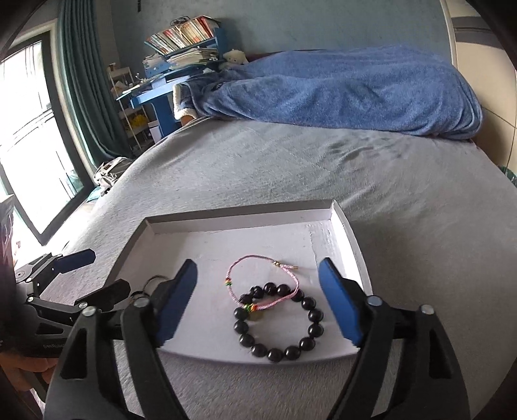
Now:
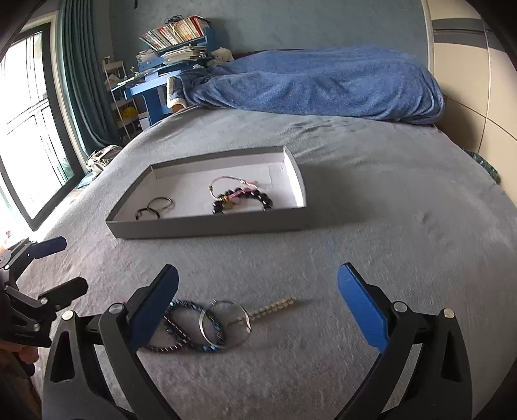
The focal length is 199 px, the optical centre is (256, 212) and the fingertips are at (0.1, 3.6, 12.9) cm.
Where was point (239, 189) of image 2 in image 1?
[272, 285]
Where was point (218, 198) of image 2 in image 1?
[241, 303]
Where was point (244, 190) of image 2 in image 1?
[278, 287]
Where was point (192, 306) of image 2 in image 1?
out of view
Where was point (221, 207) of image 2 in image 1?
[245, 323]
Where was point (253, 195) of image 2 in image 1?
[293, 298]
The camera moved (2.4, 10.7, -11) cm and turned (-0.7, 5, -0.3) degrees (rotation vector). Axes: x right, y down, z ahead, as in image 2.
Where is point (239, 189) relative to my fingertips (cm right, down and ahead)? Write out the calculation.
Same point in image 1: (272, 285)
Lens distortion: small
Corrected for the turn = (272, 285) rotated by (0.7, -5, 0.3) degrees = (254, 282)
Disparity in y = 282 - 189 = 93 px
Pixels from centre = 282 - 212 = 70 px
Depth = (focal length · move down - pixels from centre · move ahead) / disparity = (199 · 10.7 - 70 · (-11)) / 93 = (2129.3 - (-770)) / 93 = 2899.3 / 93 = 31.2 cm
Right of the camera ≈ -2.5 cm
Down from the camera ≈ -3.5 cm
From the fingertips = (right, down, depth) - fingertips = (-2.5, -3.5, 31.2) - (0.1, 3.6, 12.9) = (-2.6, -7.1, 18.3) cm
Would closing now pinch that exact spot? no
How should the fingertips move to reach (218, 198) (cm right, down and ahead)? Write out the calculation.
Same point in image 1: (241, 303)
Lens distortion: small
Corrected for the turn = (241, 303) rotated by (0.7, -5, 0.3) degrees = (223, 301)
Disparity in y = 301 - 198 = 103 px
Pixels from centre = 301 - 212 = 89 px
Depth = (focal length · move down - pixels from centre · move ahead) / disparity = (199 · 10.7 - 89 · (-11)) / 103 = (2129.3 - (-979)) / 103 = 3108.3 / 103 = 30.2 cm
Right of the camera = (x - centre x) · depth / focal length = (218 - 256) · 30.2 / 199 = -5.8 cm
Down from the camera = (y - centre y) · depth / focal length = (198 - 212) · 30.2 / 199 = -2.1 cm
From the fingertips = (right, down, depth) - fingertips = (-5.8, -2.1, 30.2) - (0.1, 3.6, 12.9) = (-5.9, -5.7, 17.3) cm
Would closing now pinch that exact spot? no
